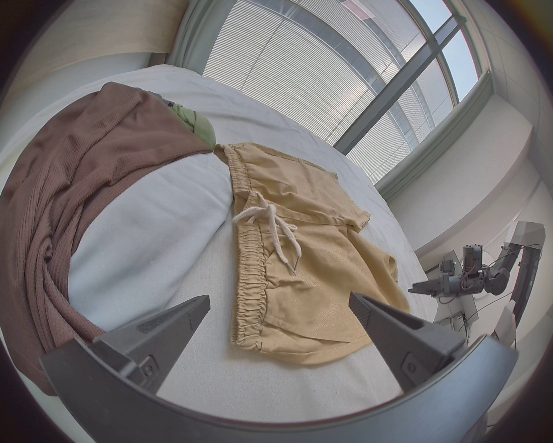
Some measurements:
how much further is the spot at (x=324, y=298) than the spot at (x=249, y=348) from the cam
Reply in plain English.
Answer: 9 centimetres farther.
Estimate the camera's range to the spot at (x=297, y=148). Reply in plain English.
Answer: Depth: 53 centimetres.
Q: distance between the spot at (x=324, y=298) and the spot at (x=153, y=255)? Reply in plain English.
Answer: Best guess: 21 centimetres.
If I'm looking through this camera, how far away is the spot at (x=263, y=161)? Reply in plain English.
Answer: 26 centimetres, roughly.
